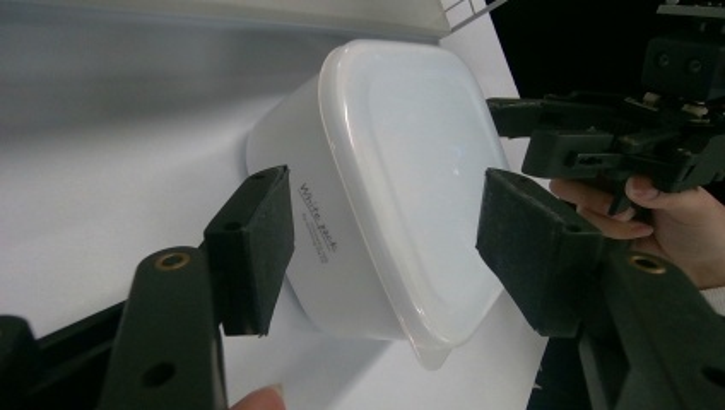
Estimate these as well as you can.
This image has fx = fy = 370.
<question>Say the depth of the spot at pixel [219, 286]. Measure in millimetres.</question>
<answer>71 millimetres</answer>
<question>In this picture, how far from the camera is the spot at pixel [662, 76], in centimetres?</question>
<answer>22.6 centimetres</answer>
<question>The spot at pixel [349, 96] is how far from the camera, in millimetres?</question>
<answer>116 millimetres</answer>
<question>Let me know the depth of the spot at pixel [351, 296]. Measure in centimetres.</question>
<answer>13.5 centimetres</answer>
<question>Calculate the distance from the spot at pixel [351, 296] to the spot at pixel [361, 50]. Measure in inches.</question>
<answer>3.4 inches</answer>
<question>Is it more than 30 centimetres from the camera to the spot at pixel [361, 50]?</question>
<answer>no</answer>
